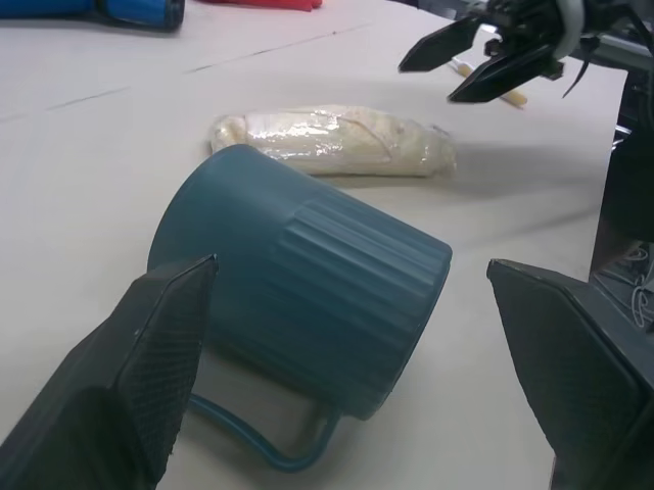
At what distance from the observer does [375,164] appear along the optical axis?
0.906 ft

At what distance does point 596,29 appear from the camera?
269 millimetres

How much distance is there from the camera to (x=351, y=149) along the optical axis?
0.27m

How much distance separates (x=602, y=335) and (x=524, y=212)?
26.3 centimetres

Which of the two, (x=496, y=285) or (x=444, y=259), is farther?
(x=444, y=259)

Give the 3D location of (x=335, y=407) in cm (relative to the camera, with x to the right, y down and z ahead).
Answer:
(0.3, 5.7, 14.0)

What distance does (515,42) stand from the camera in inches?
10.89

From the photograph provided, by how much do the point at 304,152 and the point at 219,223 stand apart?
0.460ft

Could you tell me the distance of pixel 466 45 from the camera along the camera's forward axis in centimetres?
31.3

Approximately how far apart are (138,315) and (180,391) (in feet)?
0.06

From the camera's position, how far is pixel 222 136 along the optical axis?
0.27 metres

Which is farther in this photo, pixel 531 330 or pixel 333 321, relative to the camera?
pixel 333 321

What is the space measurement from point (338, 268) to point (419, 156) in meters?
0.18

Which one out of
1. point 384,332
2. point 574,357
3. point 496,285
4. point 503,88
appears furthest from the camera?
point 503,88

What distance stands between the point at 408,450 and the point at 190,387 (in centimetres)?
10.5

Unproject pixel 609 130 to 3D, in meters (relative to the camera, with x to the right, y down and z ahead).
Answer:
(0.334, -0.137, 0.470)

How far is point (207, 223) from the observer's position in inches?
5.49

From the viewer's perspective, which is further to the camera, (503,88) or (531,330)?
(503,88)

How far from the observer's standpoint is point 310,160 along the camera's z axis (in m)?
0.27

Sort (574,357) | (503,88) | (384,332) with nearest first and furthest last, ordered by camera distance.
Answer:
(574,357)
(384,332)
(503,88)

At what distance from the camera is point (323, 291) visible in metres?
0.13

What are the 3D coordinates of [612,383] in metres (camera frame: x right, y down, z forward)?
(0.043, 0.021, 0.059)
